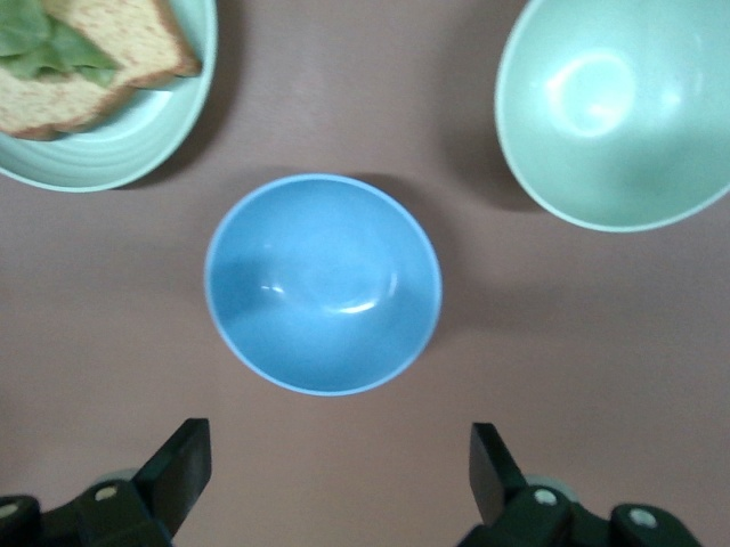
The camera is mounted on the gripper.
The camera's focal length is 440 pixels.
State whether the pale-green plate @ (107, 156) appears left or right of the gripper. Reply in plain English.
Left, no doubt.

Looking at this frame, how far are the fingertips from the blue bowl @ (323, 276)? Reply in plain English.
That's about 155mm.

How far is the pale-green plate @ (107, 156) displaced vertically from the end effector's aim, in the end effector frame? Reply in plain English.
130mm up in the tool frame.

Need the left-right offset of the green bowl @ (611, 94) wrt the fingertips. Reply in plain English.
From here, 148mm right.

Forward distance along the tool axis, fingertips to the pale-green plate @ (107, 156)? Reply in plain English.
Roughly 131mm ahead of the tips.

Advance the TCP 40mm along its approach direction: would it remain short of the green bowl @ (611, 94)? (yes/no)
yes

